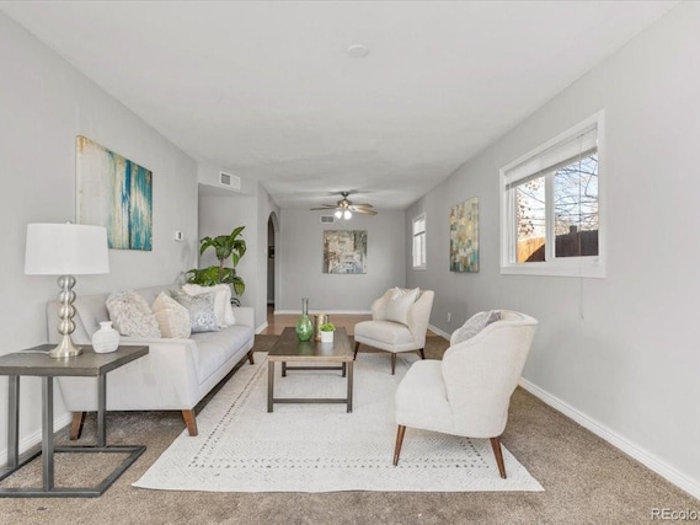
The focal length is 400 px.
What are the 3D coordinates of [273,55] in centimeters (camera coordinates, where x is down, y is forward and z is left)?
(-132, 256, 49)

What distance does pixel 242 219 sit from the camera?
618 centimetres

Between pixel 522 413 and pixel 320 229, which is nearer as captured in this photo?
pixel 522 413

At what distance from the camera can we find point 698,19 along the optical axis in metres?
2.00

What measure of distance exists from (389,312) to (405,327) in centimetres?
46

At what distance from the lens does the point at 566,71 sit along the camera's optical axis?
279cm

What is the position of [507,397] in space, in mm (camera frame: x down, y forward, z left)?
(698, 2109, -810)

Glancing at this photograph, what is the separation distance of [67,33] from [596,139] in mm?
3388

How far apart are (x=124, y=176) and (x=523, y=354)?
3305mm

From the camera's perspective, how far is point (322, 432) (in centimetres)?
262

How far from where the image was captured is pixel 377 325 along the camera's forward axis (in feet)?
14.3

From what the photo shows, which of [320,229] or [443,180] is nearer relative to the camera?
[443,180]

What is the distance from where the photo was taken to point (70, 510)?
1.76 meters

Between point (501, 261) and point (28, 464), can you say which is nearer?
point (28, 464)

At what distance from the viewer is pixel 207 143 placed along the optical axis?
14.3 feet

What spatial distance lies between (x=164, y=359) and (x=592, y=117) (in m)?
3.17

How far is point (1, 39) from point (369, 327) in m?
3.62

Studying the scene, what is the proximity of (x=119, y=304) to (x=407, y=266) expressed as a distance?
7.04 metres

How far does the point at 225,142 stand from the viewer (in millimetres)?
4298

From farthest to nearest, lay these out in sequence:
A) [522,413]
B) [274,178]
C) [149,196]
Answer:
[274,178], [149,196], [522,413]

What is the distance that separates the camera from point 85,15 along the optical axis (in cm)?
214

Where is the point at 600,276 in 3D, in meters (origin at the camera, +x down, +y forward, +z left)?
(0.09, 2.66, -1.62)

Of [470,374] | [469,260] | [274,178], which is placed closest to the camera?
[470,374]
